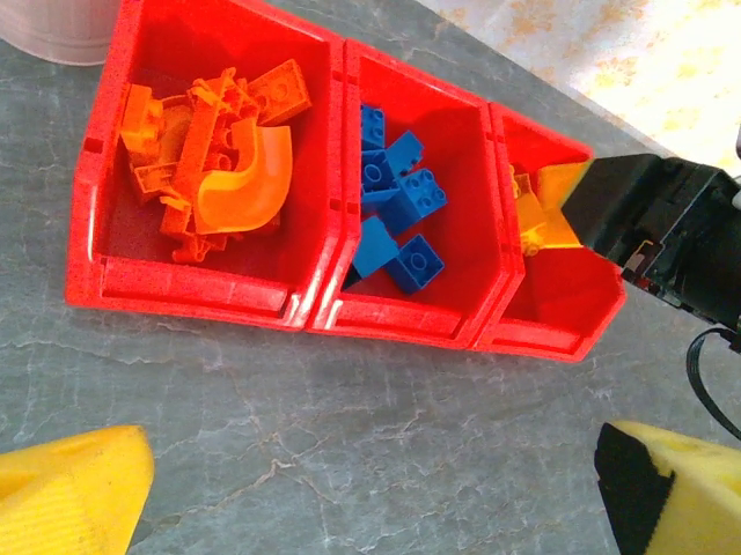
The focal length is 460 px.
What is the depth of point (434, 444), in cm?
31.6
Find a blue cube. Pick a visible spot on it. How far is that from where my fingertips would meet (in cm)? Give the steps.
Where the fingertips would meet: pixel (370, 446), depth ≈ 9.4 cm
Blue cube: pixel (418, 265), depth ≈ 33.2 cm
Forward = object depth − fingertip depth = 33.2 − 9.4 = 23.8 cm
Right of the fingertips ≈ 3.8 cm
Down from the fingertips ≈ -4.4 cm
Total distance = √(forward² + right² + down²) = √(23.8² + 3.8² + (-4.4)²) = 24.5 cm
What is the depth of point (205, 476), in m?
0.241
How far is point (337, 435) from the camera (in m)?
0.284
